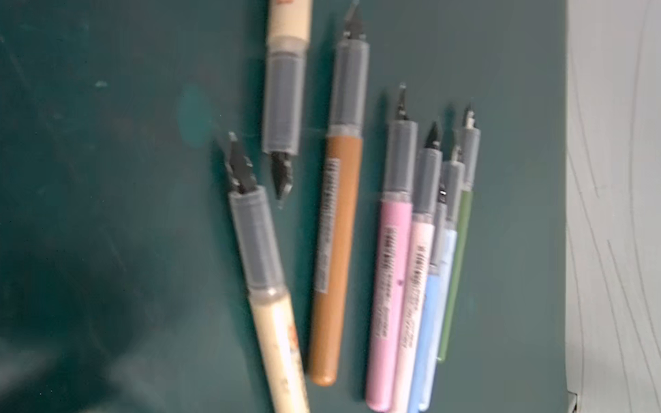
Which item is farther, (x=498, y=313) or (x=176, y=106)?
(x=498, y=313)

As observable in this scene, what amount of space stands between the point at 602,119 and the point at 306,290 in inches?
15.82

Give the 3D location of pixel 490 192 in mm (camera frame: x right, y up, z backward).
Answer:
(94, 7, -291)

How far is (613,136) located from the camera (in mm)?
453

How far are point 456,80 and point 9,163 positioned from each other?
8.24 inches

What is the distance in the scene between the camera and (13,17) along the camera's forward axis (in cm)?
8.4

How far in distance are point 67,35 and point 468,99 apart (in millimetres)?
210

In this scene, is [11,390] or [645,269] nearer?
[11,390]

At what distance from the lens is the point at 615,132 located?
45.1 cm

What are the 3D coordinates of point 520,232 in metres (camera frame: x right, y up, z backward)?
(0.132, -0.018, -0.342)

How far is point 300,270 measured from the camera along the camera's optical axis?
156mm

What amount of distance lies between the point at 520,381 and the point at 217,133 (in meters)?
0.323

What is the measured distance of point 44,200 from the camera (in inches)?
3.54

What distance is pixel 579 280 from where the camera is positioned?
1.637 feet

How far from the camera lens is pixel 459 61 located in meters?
0.247

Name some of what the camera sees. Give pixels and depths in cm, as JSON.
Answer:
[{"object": "uncapped pens", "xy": [386, 296], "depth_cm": 18.7}]

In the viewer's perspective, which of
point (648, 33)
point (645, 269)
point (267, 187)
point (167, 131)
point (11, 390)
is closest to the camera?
point (11, 390)

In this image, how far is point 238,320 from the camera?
5.32 inches
